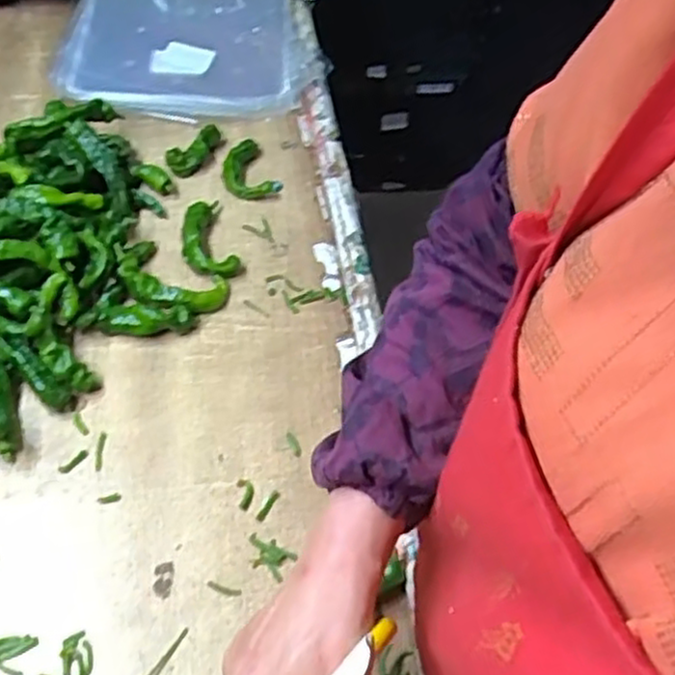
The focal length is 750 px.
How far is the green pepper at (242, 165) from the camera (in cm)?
79.3
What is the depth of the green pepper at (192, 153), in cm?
80.8
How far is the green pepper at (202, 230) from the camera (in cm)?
72.8
